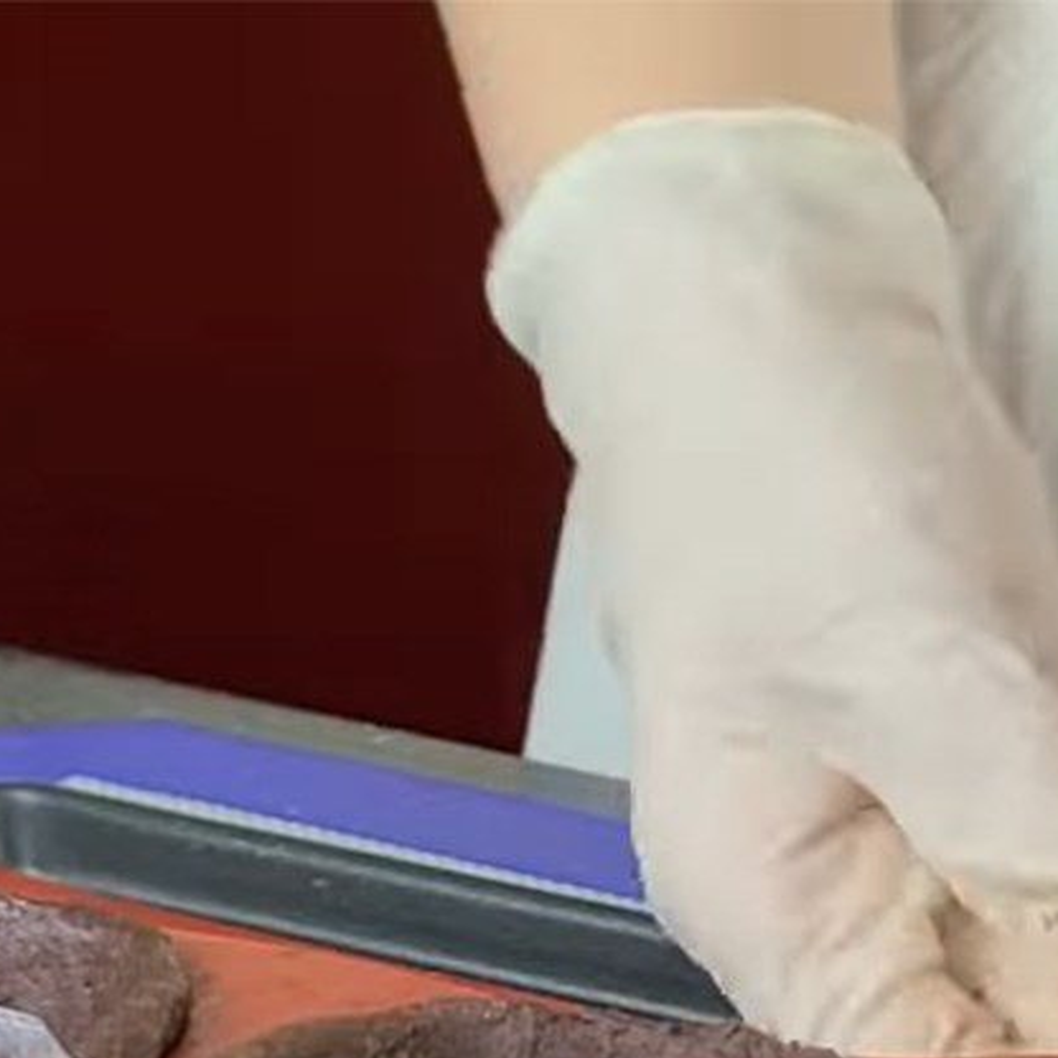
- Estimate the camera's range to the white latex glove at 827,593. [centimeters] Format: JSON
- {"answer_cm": 74.6}
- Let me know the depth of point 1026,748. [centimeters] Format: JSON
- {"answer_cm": 72.2}
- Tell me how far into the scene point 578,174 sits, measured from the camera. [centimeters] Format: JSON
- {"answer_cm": 79.1}
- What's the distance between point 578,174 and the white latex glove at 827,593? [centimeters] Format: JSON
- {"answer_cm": 8.9}
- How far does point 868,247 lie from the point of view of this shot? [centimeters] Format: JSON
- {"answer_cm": 78.3}
